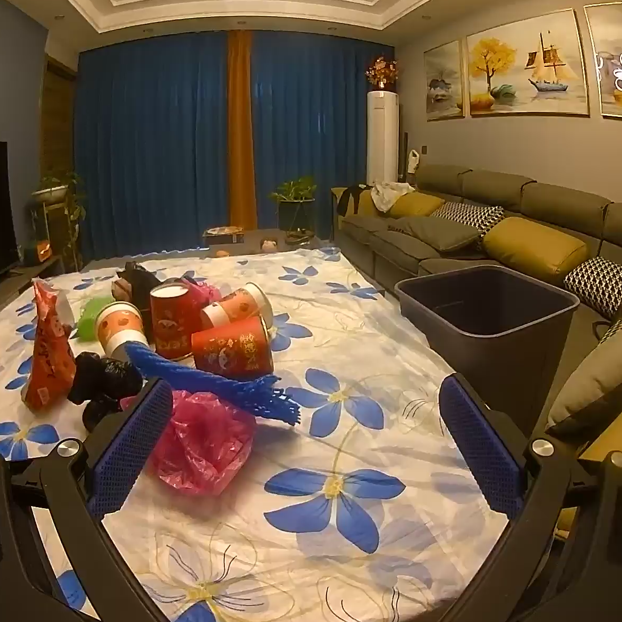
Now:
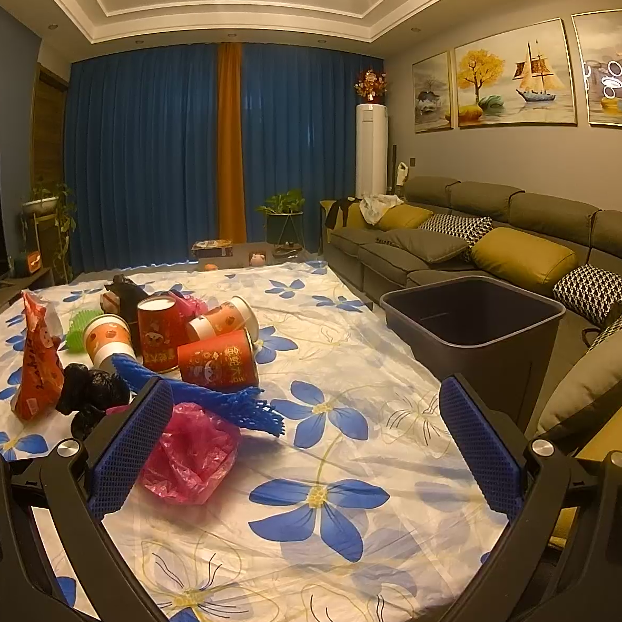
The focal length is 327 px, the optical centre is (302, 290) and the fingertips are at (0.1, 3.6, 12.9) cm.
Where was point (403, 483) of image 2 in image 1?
[419, 473]
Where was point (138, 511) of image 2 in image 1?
[152, 503]
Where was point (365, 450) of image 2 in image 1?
[382, 440]
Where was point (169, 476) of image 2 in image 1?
[184, 467]
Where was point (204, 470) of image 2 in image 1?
[220, 461]
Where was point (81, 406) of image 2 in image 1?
[93, 395]
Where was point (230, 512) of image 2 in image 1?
[245, 503]
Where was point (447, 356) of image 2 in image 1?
[463, 345]
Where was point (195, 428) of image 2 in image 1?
[212, 418]
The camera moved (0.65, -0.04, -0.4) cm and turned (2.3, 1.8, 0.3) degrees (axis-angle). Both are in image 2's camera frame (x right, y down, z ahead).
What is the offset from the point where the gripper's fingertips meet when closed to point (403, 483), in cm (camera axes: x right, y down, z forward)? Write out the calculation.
Match in image 1: (419, 473)
Lens distortion: too large to triangulate
Depth by eye: about 21.8 cm
Right of the camera: about 8.1 cm
Down from the camera: about 15.3 cm
Offset = (right, down, depth) - fingertips = (8.1, 15.3, 21.8) - (0.1, 3.6, 12.9) = (8.0, 11.7, 8.9) cm
Would closing now pinch that exact spot? no
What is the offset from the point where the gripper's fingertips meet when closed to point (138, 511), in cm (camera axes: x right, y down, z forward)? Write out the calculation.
Match in image 1: (152, 503)
Lens distortion: too large to triangulate
Depth by eye: about 18.4 cm
Right of the camera: about -12.6 cm
Down from the camera: about 17.0 cm
Offset = (right, down, depth) - fingertips = (-12.6, 17.0, 18.4) - (0.1, 3.6, 12.9) = (-12.7, 13.4, 5.5) cm
Would closing now pinch that exact spot? no
